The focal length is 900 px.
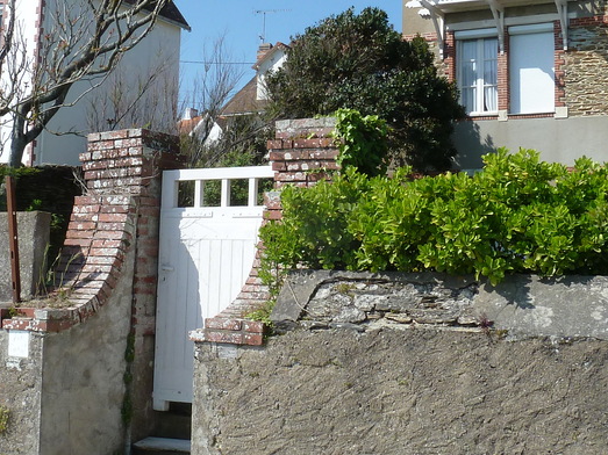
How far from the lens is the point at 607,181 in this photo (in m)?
4.60

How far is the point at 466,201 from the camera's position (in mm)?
4631

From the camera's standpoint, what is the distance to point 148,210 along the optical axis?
21.6ft

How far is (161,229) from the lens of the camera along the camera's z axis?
6.68 m

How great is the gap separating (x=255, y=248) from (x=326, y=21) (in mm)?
11798

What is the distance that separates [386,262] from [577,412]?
47.9 inches

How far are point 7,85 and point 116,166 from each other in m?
11.4

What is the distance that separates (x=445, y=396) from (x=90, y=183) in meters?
3.35

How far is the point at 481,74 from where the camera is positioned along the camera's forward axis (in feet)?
62.6

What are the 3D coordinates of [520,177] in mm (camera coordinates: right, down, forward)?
(1113, -264, 4667)

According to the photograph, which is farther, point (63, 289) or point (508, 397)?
point (63, 289)

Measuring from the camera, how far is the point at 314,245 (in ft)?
16.9

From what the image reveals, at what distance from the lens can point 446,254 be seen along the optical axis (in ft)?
15.1

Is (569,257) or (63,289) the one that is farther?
(63,289)

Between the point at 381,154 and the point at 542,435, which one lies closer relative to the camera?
the point at 542,435

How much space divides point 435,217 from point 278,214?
4.43ft

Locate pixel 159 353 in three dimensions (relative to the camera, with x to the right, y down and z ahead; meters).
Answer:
(-1.05, 0.91, 6.60)

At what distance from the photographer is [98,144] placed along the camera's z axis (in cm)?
671

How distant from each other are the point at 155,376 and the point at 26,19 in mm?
17689

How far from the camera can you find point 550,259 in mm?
4484

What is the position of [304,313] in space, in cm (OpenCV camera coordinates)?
(0, 47, 502)
